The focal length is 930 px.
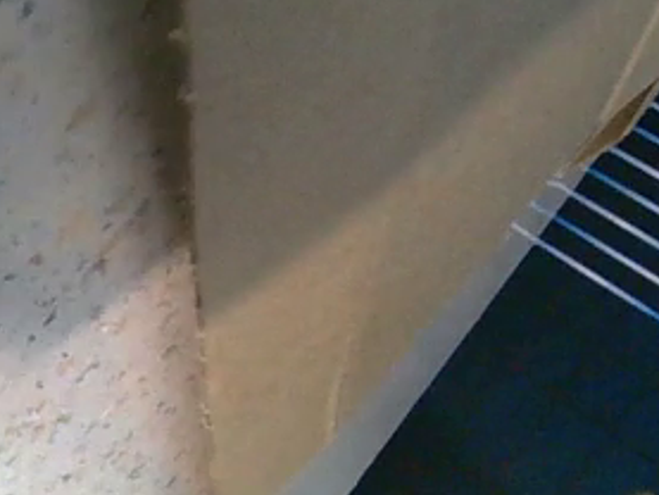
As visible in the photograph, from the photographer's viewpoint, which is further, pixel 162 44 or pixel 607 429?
pixel 607 429

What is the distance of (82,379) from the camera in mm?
132

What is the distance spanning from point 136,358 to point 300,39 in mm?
61

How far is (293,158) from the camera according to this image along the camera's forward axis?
0.130 m

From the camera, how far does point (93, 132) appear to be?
0.097 meters

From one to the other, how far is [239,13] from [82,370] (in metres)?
0.059

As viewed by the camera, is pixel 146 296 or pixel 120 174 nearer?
pixel 120 174

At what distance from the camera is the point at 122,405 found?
153 mm

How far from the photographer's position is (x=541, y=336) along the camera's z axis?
60.2 cm

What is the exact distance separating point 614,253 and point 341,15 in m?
0.517

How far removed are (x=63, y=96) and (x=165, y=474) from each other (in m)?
0.127

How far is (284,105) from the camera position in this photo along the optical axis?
0.119 meters

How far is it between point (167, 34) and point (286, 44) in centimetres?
1.7

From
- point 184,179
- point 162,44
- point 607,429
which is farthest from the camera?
point 607,429

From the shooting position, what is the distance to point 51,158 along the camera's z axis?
0.306 feet

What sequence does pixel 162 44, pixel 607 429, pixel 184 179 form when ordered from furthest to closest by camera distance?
pixel 607 429
pixel 184 179
pixel 162 44

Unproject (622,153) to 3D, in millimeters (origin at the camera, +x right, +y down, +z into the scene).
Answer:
(179, -59, 618)

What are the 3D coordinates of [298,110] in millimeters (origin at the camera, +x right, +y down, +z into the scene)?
(-4, -18, 123)

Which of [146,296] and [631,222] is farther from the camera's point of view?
[631,222]

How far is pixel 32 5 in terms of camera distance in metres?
0.078

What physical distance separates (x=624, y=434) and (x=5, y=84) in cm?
55.5

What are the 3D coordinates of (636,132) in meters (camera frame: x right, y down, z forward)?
(0.188, -0.072, 0.619)

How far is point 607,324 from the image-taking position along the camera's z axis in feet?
1.960
